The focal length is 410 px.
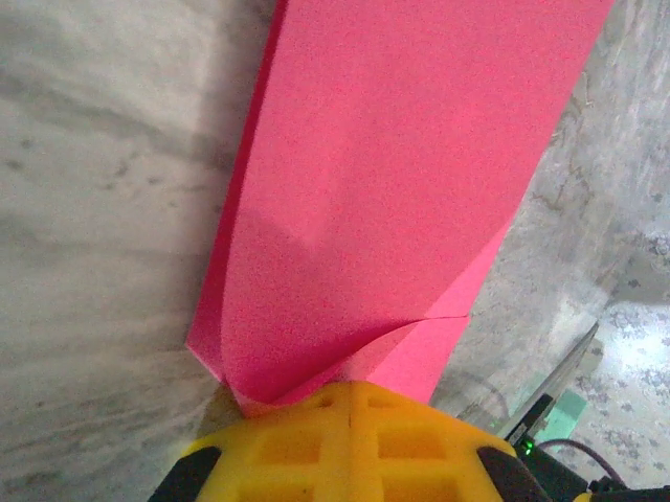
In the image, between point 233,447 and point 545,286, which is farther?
point 545,286

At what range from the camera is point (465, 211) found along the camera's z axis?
0.100 m

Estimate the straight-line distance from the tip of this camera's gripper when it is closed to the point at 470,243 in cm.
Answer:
5.4

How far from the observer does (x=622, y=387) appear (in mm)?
593

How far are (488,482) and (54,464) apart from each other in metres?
0.055

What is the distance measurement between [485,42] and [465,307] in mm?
78

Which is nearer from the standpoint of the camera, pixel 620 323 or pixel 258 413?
pixel 258 413

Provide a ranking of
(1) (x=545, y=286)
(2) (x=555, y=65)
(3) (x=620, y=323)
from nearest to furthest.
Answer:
1. (2) (x=555, y=65)
2. (1) (x=545, y=286)
3. (3) (x=620, y=323)

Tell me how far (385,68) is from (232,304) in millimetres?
41

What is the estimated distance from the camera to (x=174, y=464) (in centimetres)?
6.4

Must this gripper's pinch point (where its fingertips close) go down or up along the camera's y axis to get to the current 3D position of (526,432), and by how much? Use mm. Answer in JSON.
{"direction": "down", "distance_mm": 137}

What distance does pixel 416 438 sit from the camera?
0.233 ft

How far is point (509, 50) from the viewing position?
0.276 feet

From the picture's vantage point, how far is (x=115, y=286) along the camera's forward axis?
4.5cm

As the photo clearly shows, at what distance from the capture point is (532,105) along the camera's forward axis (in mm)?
103

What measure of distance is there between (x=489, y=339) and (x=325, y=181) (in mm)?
134

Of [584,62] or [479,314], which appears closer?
[584,62]

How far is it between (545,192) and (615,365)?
59.2 cm

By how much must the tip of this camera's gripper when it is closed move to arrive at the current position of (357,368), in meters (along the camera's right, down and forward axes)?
(0.003, -0.008, 0.001)

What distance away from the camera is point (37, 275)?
3.9 centimetres

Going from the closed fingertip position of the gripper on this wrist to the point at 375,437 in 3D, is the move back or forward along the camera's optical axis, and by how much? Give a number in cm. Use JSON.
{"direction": "back", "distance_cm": 2.6}

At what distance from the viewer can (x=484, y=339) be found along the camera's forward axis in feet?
0.538

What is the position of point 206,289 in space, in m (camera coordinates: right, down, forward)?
(-0.018, 0.005, 0.054)

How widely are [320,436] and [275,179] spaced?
0.043 meters

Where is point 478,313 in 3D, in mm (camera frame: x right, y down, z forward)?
(49, 22, 145)

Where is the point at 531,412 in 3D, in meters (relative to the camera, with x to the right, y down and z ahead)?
(0.192, 0.162, 0.410)

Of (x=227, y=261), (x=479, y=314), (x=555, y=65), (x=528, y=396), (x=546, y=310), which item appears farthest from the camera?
(x=528, y=396)
